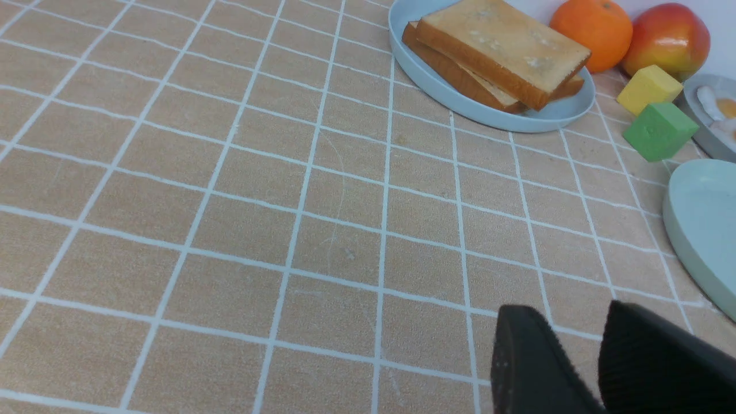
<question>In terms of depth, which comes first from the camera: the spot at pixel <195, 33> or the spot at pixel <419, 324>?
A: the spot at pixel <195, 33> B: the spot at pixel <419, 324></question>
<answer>B</answer>
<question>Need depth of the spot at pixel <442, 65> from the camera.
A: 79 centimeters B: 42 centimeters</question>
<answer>B</answer>
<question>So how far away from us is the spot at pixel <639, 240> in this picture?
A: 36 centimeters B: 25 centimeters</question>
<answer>A</answer>
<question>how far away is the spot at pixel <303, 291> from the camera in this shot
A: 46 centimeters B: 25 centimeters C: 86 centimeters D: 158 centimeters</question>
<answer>B</answer>
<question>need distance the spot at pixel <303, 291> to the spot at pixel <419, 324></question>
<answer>6 centimeters.</answer>
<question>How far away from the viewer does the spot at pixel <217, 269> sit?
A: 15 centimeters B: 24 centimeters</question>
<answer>B</answer>
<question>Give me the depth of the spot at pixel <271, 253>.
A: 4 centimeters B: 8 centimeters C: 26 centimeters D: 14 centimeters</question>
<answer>C</answer>
